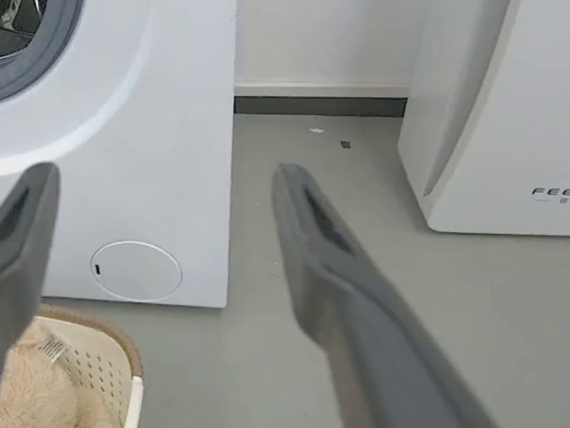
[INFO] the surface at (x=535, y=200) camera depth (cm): 83.8
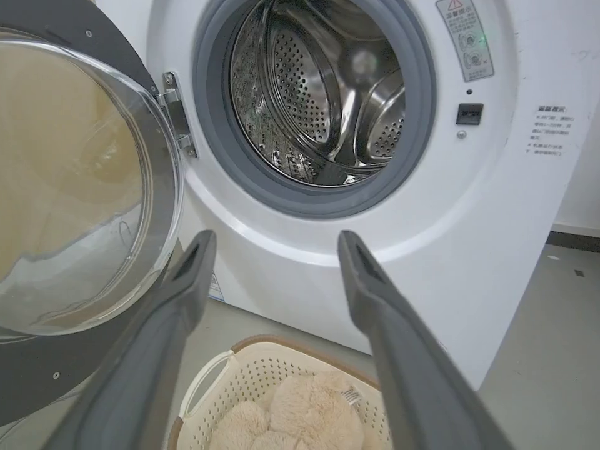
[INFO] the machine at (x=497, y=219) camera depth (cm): 36.4
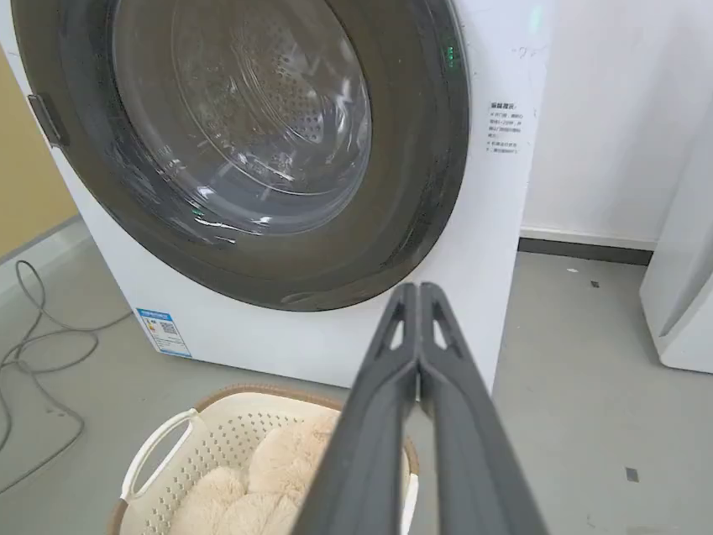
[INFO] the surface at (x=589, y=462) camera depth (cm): 57.3
